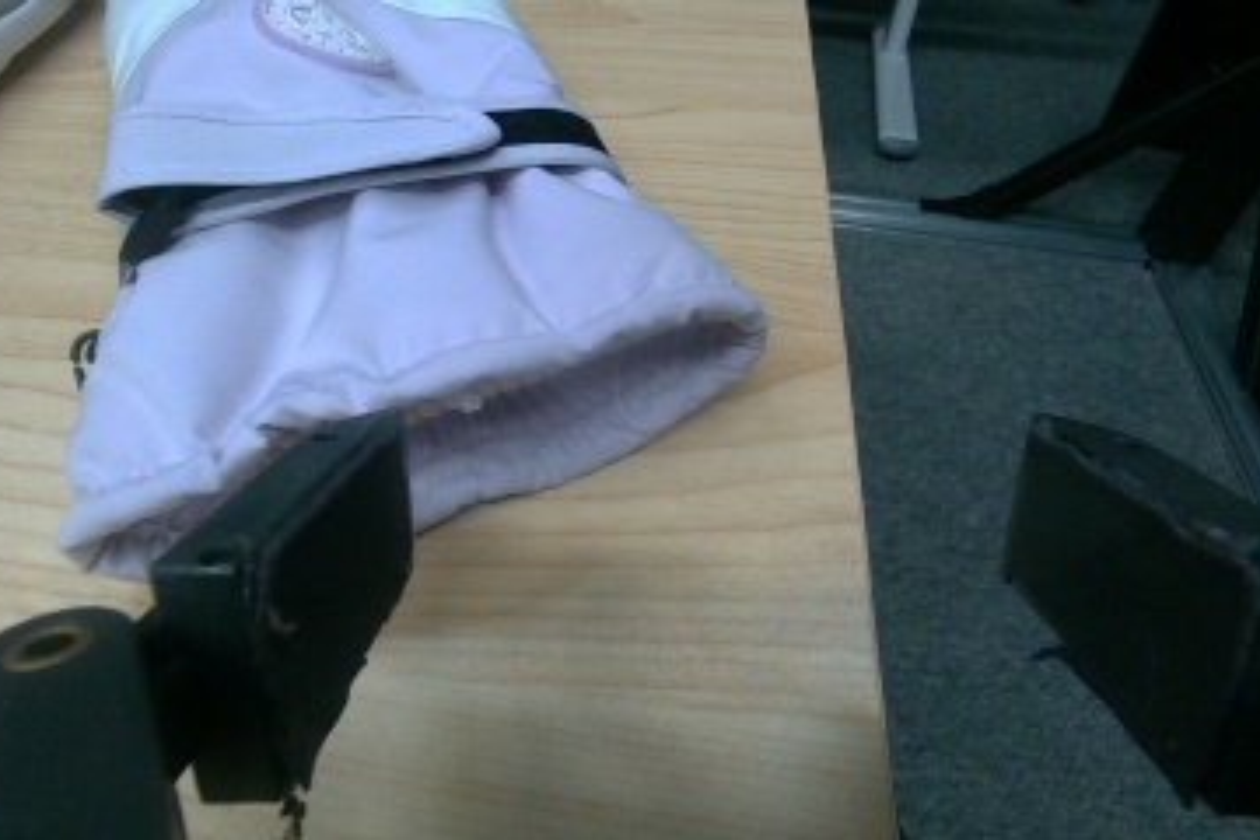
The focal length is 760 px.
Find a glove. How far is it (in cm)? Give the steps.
Location: (400, 253)
Edge pixels: (120, 288), (740, 288)
Span in pixels = 740 − 120 = 620 px
Physical span ≈ 10.4 cm
Distance = focal length × physical span ÷ span in pixels = 760 × 10.4 ÷ 620 = 12.7 cm
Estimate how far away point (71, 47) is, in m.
0.25
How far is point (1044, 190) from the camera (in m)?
1.15
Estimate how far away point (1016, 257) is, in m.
1.17
